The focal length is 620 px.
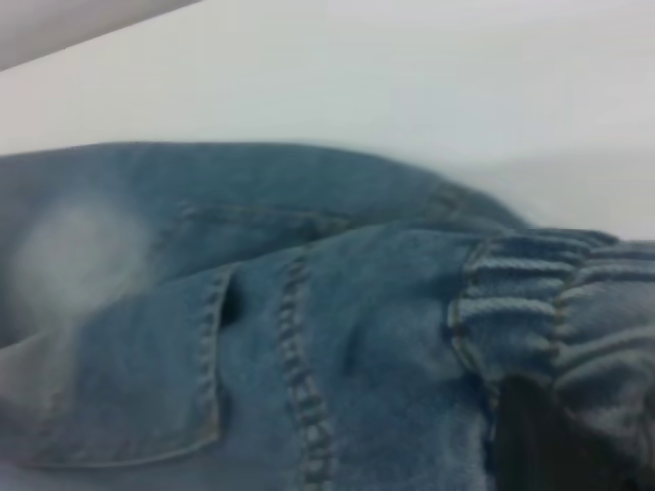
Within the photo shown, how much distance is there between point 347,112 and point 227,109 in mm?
87

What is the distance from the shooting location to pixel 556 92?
0.25 m

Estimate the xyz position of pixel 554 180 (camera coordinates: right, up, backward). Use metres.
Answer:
(0.088, 0.026, -0.237)

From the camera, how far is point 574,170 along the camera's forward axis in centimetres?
23.3

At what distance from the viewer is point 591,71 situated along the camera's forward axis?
0.24 meters

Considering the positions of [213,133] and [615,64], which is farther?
[213,133]

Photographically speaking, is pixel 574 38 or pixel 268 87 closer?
pixel 574 38

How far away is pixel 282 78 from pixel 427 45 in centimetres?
8.8

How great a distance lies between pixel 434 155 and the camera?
273mm

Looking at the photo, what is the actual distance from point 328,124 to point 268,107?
46mm

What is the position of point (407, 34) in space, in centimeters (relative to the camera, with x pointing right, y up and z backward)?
(4.1, 10.3, -30.0)

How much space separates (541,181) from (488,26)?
81mm

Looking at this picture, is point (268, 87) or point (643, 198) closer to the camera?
point (643, 198)

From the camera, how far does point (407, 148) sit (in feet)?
0.93

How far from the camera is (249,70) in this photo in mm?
362

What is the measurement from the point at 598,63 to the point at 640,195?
2.27 inches

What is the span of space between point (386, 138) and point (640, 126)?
0.351 ft

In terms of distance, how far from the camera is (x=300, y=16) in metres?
0.35

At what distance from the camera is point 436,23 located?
29.2cm

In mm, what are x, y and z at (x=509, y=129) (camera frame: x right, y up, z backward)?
(76, 49, -255)

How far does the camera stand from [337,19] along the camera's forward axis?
1.086ft
